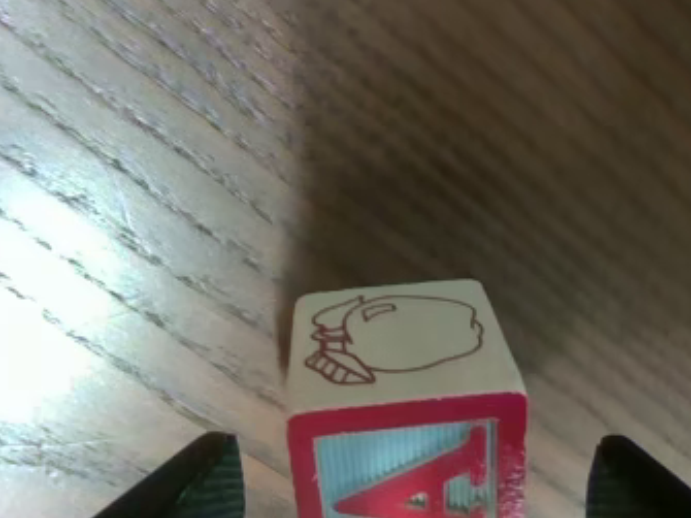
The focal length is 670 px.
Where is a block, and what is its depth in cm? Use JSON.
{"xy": [407, 384], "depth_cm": 8.3}
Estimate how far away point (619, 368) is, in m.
0.119
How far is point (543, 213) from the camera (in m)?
0.106
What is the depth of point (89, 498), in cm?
11.8
